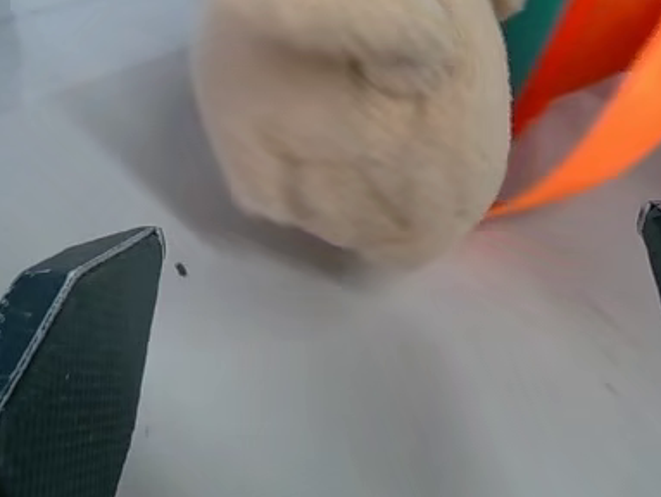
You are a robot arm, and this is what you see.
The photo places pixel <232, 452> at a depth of 12.9 cm.
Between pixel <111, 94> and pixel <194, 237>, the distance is 6.2 cm.
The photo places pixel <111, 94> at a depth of 19.6 cm.
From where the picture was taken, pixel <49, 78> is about 19.5 cm away.
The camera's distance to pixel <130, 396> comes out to 9.0 cm.
